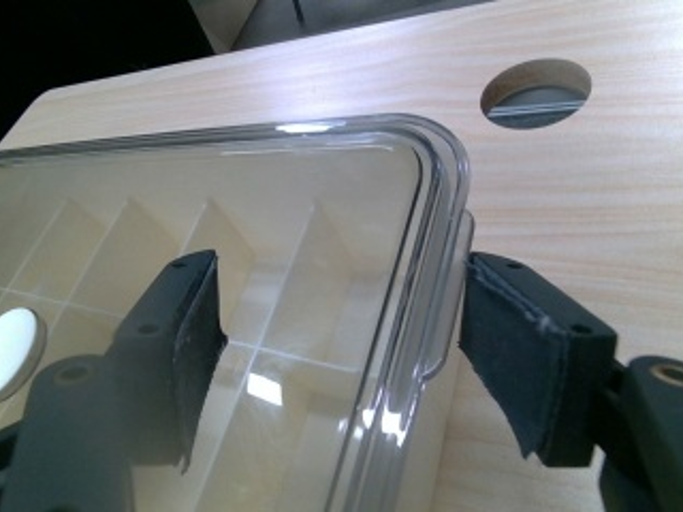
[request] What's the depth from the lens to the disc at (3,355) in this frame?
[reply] 15.2 centimetres
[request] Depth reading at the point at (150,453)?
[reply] 7.4 centimetres
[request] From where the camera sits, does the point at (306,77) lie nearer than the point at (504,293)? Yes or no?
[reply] No
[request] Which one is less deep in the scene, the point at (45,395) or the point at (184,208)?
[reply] The point at (45,395)
